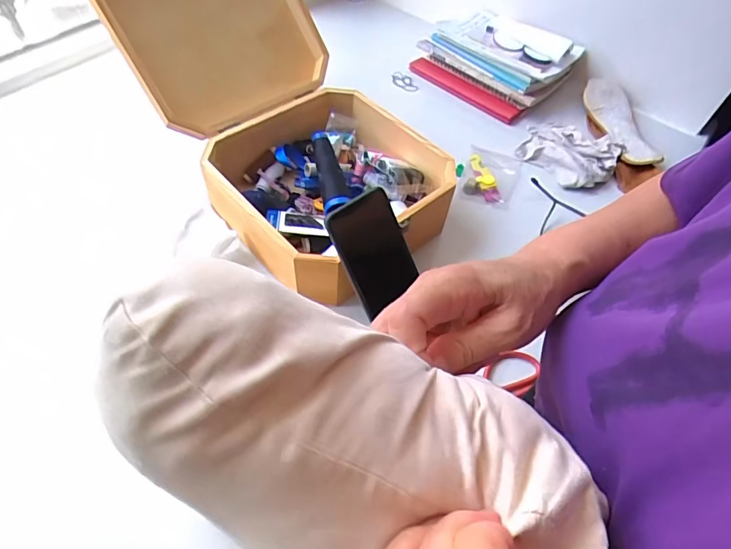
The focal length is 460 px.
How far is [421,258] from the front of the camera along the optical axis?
24.96 inches

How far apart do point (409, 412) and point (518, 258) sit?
14.7 cm

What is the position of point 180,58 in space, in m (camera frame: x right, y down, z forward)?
(-0.257, -0.300, 0.640)

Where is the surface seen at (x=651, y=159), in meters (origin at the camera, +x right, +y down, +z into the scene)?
(0.437, -0.176, 0.705)

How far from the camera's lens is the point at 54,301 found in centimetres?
59.0

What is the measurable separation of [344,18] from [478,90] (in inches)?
18.99

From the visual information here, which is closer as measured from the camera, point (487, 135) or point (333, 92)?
point (333, 92)

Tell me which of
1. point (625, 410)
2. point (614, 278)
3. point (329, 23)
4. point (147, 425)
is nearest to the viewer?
point (147, 425)

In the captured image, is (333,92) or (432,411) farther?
(333,92)

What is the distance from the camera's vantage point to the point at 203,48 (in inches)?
25.13

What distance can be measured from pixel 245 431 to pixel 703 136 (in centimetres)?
93.2

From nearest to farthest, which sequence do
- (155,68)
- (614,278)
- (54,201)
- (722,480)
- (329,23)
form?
(722,480), (614,278), (54,201), (155,68), (329,23)

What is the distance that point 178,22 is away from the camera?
61.9cm

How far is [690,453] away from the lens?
184 mm

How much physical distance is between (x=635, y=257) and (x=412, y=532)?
21.6 cm

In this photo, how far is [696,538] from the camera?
0.172 metres

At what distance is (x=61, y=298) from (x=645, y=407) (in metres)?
0.644

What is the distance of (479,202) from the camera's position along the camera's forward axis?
646 millimetres

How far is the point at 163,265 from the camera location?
557mm

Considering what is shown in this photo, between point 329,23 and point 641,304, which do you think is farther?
point 329,23

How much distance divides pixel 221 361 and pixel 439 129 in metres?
0.827

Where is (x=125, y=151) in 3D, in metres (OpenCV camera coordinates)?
(-0.298, -0.153, 0.572)

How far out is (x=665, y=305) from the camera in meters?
0.225
